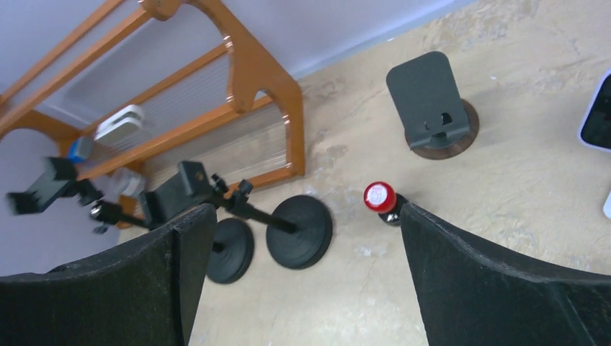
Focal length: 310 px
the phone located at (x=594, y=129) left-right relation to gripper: right
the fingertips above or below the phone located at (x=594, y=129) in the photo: below
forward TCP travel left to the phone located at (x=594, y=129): 11.9 cm
